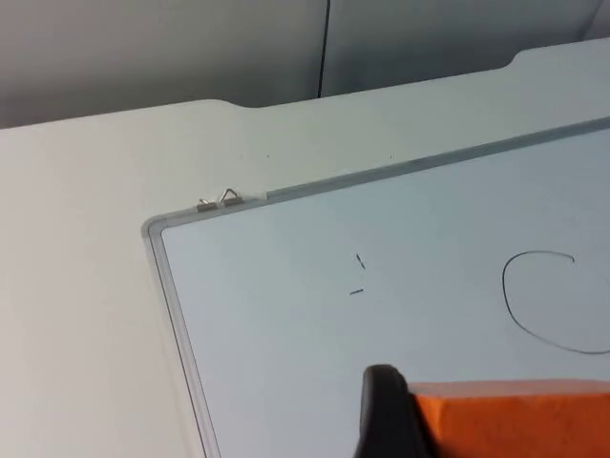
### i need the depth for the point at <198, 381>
Somewhere near 45.7 cm.

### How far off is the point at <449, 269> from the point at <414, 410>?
I'd say 45.6 cm.

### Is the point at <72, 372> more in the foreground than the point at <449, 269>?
yes

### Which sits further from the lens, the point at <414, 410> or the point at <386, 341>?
The point at <386, 341> is the more distant one.

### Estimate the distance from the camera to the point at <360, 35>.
Depth: 73.5 cm.

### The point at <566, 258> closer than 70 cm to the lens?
yes

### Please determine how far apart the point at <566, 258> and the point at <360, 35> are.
Looks like 36.7 cm.

